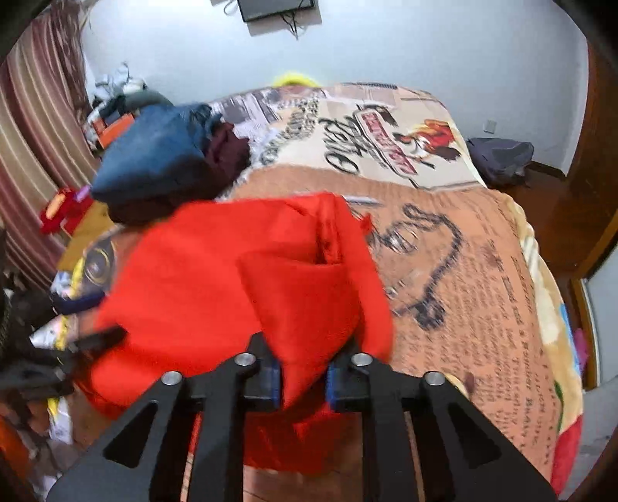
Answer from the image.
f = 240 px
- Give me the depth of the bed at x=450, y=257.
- 190 millimeters
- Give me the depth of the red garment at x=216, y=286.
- 169 millimeters
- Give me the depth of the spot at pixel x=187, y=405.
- 60 millimeters
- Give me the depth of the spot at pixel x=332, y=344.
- 86 millimeters
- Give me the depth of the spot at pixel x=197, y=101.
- 1271 millimeters
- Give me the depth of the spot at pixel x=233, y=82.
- 1158 millimeters
